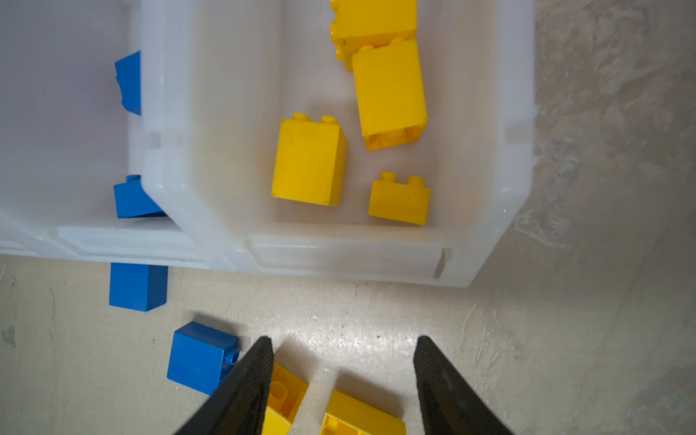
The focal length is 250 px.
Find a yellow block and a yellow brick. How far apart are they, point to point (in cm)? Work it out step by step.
Yellow block: pixel (313, 145), depth ≈ 12.5 cm
Yellow brick: pixel (400, 201), depth ≈ 13.4 cm
Difference in the image plane ≈ 5.3 cm
Depth difference = 13.4 − 12.5 = 0.9 cm
Total distance = √(difference in the image plane² + depth difference²) = √(5.3² + 0.9²) = 5.4 cm
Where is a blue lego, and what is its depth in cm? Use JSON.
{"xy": [204, 355], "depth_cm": 16.2}
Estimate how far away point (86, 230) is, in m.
0.139
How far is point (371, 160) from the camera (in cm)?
15.2
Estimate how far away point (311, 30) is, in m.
0.155
